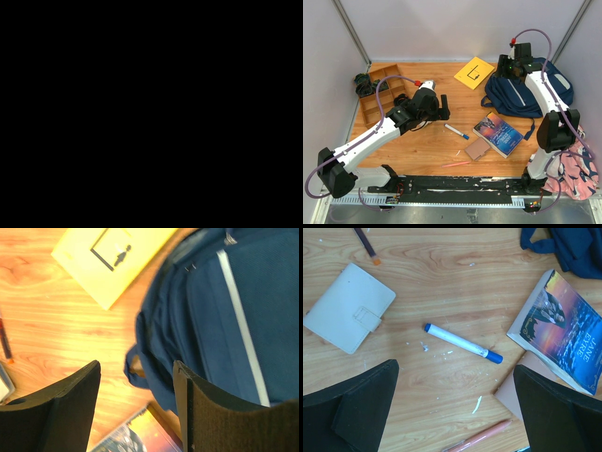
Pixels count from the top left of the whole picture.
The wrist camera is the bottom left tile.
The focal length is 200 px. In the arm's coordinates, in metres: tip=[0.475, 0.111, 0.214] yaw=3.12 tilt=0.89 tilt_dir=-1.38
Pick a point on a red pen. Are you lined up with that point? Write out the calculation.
Red pen: pixel (2, 333)
Spot straight below the gripper: (163, 353)
Gap right in the picture ~ -0.348 m
Gap up in the picture ~ 0.031 m
Picture right, in the arm's axes = (cos(yaw), sin(yaw)) = (cos(3.12), sin(3.12)) = (-1.000, 0.022)
Picture up, in the arm's axes = (-sin(yaw), cos(yaw)) = (-0.022, -1.000)
Move = gap right * picture right + gap up * picture up = -0.348 * (-1.000, 0.022) + 0.031 * (-0.022, -1.000) = (0.347, -0.039) m
New position = tip + move = (0.475, 0.111) + (0.347, -0.039) = (0.822, 0.072) m
Distance to move = sqrt(0.347**2 + (-0.039)**2) = 0.349 m
Lined up (within 0.02 m)? 0.349 >= 0.02, so no
